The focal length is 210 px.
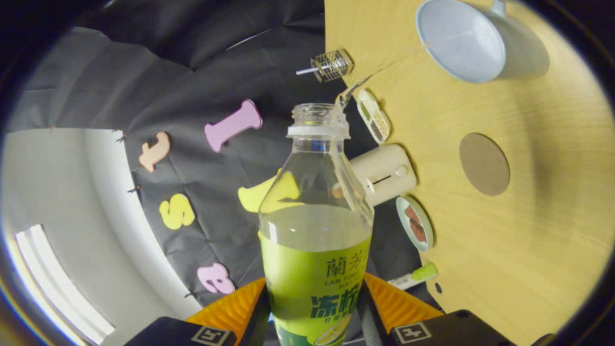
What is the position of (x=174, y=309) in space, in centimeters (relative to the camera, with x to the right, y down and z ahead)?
(-116.3, 127.9, 111.0)

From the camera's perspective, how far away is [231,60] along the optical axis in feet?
2.766

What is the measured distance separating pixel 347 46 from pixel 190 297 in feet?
5.929

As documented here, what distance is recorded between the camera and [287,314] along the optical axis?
93 mm

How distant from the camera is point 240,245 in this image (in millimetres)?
930

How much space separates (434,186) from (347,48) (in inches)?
22.88

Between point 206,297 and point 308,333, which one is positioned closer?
point 308,333

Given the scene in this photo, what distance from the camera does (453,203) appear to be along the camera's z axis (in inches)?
16.82

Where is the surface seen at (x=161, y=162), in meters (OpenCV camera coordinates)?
(-0.809, -0.086, 0.963)

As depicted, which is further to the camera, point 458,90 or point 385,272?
point 385,272

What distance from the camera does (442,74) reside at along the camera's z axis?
25.6 cm

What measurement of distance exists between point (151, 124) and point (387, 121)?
4.012 ft

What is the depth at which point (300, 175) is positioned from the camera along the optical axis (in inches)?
3.86

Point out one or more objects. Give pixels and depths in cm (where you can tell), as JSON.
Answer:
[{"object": "bottle", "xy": [315, 231], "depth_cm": 8.7}, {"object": "round brown coaster", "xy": [483, 163], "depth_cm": 25.6}, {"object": "cup", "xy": [460, 40]}, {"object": "little oval dish", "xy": [374, 116], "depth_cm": 65.4}, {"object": "wooden table", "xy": [544, 244]}]

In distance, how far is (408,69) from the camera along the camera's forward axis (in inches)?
13.96

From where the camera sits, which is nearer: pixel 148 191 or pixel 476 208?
pixel 476 208

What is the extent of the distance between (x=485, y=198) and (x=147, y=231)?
1.656 metres

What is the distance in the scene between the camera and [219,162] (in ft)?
3.025
